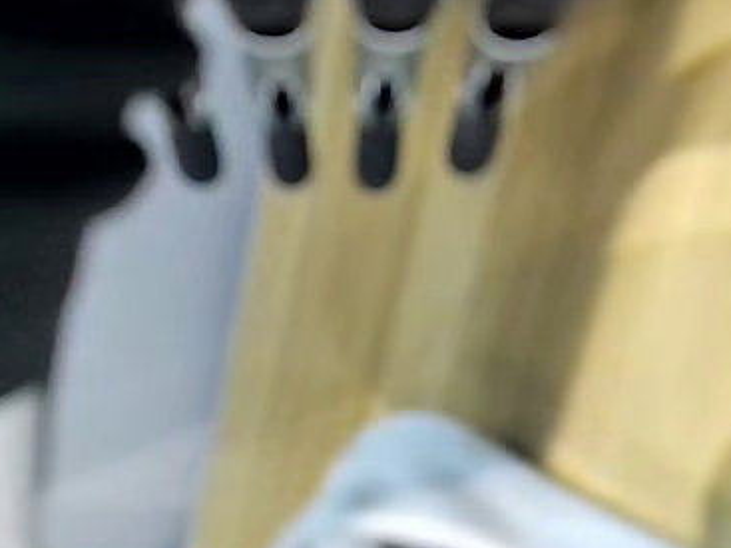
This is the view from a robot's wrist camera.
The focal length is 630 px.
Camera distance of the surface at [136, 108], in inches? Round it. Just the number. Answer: 3
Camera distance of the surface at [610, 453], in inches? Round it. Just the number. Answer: 6
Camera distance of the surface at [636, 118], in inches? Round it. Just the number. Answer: 7
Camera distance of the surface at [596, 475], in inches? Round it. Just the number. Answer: 6
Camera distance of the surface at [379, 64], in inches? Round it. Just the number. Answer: 5
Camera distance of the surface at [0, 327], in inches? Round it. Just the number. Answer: 3
